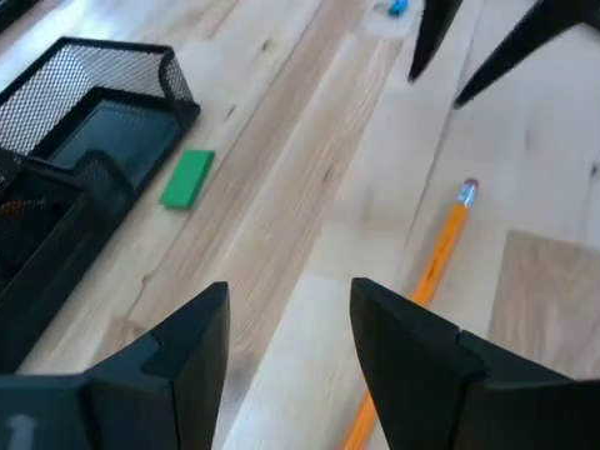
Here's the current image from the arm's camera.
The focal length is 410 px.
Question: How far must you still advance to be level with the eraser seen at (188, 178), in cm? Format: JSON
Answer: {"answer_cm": 15.1}

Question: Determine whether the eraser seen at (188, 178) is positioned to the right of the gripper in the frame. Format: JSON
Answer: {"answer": false}

